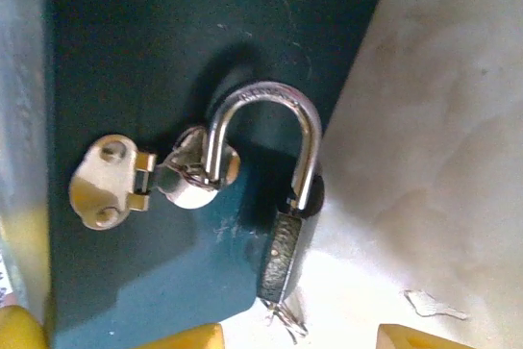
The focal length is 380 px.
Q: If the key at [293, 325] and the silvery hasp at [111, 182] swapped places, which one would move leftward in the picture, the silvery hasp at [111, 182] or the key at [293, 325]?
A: The key.
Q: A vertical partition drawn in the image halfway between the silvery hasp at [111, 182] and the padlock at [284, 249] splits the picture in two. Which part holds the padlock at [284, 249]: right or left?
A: Right.
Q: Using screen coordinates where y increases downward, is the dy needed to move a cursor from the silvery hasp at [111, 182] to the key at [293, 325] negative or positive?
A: Positive.
